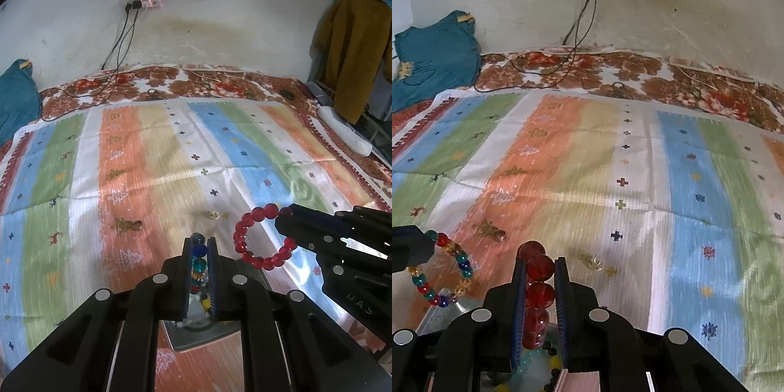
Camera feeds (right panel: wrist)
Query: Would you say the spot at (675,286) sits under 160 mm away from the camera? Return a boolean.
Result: False
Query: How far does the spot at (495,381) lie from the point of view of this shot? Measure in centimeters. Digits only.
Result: 19
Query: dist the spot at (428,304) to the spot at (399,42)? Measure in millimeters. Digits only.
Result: 1225
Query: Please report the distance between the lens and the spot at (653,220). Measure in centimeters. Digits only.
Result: 37
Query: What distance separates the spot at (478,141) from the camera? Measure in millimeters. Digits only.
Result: 518
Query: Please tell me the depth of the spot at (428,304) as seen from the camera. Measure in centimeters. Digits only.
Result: 25
